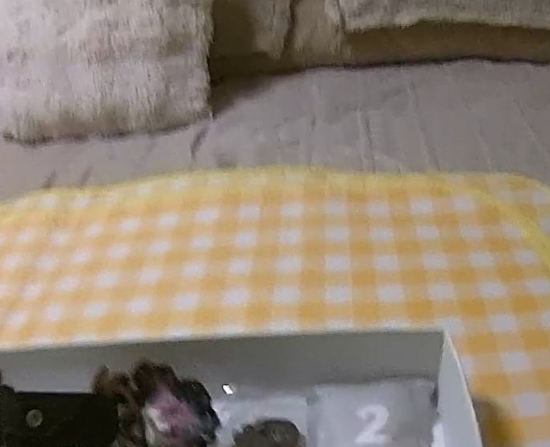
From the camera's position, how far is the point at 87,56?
76.0 centimetres

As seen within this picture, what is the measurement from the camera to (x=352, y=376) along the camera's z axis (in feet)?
1.156

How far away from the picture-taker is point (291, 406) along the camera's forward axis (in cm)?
35.5

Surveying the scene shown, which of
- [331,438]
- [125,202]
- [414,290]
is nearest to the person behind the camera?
[331,438]

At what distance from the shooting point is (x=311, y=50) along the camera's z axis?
0.901 metres

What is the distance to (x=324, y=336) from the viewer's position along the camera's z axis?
0.344 m

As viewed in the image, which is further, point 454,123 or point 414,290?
point 454,123

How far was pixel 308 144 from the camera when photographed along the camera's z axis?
68.5 cm

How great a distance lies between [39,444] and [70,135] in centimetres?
71.1

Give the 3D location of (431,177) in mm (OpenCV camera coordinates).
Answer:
(154, -48, 586)

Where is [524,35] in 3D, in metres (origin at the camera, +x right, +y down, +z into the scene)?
(0.371, -0.308, 0.850)

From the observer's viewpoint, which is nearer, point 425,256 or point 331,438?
point 331,438

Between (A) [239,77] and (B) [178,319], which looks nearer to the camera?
(B) [178,319]

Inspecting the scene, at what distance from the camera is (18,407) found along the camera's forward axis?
0.149m

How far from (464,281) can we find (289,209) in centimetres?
17.9

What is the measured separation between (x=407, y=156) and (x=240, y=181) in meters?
0.180

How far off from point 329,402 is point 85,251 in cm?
31.0

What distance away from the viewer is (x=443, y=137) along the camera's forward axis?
67.3 cm

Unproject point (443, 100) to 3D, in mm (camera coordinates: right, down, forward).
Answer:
(218, -170, 771)

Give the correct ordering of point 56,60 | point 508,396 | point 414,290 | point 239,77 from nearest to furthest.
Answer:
point 508,396
point 414,290
point 56,60
point 239,77

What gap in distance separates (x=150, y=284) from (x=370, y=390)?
22.6 cm

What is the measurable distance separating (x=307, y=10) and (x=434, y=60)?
0.685 ft

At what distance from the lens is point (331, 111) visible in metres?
0.770
